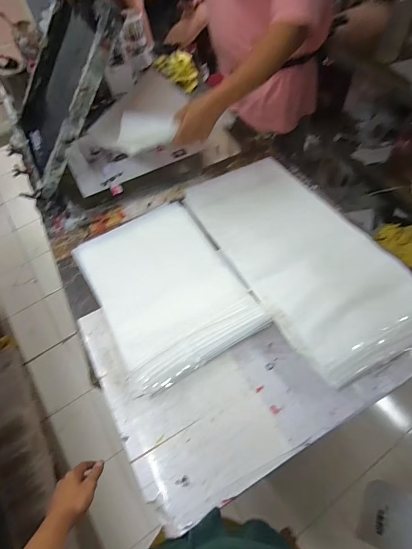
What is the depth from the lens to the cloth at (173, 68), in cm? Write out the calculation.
Edge pixels: (157, 57), (196, 87)
Actual span across the line of sight ≈ 19.2 cm
Apparent span = √((196 − 157)² + (87 − 57)²) = 49 px
Focal length ≈ 320 px
Distance = focal length × actual span ÷ apparent span = 320 × 19.2 ÷ 49 = 125.4 cm
